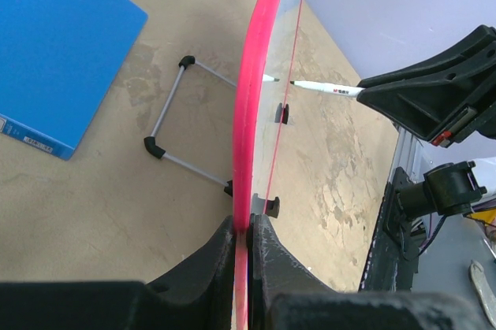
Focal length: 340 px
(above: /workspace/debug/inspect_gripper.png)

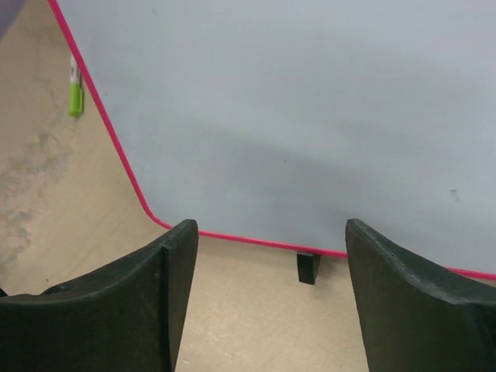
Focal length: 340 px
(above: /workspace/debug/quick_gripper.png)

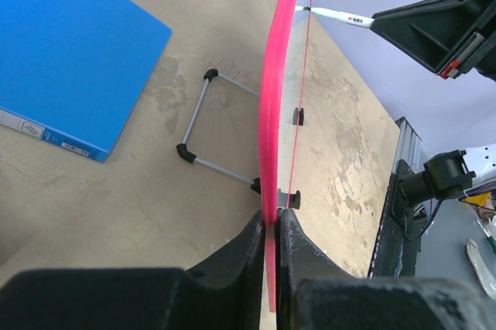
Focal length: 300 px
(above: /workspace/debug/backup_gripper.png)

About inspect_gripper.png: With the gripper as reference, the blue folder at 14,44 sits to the left.
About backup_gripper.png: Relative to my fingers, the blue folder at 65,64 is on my left.
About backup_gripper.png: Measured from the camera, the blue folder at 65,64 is 275 mm away.
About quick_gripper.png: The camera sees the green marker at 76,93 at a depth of 405 mm.
